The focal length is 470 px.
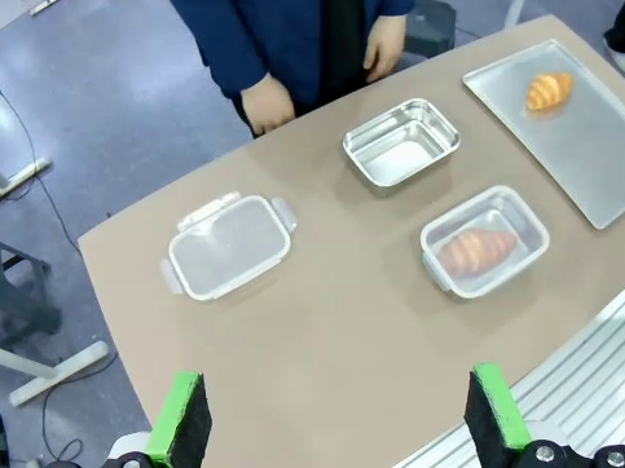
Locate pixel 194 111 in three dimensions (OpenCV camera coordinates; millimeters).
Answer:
(-539, -557, 2053)

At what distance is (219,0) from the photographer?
639mm

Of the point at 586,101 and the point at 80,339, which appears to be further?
the point at 80,339

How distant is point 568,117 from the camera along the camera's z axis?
33.25 inches

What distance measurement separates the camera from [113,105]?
83.40 inches

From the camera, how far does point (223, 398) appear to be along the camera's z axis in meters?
0.66

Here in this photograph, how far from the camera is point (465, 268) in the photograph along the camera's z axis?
71.6 cm

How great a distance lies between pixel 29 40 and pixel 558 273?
3148 mm

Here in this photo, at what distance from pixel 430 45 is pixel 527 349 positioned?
4.277ft

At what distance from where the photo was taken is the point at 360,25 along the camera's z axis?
0.76 meters

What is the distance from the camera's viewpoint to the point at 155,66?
87.13 inches

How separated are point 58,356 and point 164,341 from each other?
1.22m

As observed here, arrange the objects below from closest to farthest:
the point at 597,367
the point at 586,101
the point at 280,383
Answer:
1. the point at 280,383
2. the point at 597,367
3. the point at 586,101

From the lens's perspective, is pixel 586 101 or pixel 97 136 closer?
pixel 586 101

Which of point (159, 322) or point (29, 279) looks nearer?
point (159, 322)

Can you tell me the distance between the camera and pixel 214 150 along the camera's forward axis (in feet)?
6.39

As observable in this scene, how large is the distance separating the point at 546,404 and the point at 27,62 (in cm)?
302.3

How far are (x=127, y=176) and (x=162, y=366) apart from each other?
4.717 feet

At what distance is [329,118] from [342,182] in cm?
14.5

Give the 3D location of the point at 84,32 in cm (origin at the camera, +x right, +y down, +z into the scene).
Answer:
(-137.4, -120.7, 241.6)

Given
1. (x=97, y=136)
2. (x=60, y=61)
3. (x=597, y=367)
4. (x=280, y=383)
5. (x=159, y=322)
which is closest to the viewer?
(x=280, y=383)

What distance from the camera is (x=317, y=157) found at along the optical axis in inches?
32.64

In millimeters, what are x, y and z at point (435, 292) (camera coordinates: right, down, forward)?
(191, 91, 710)
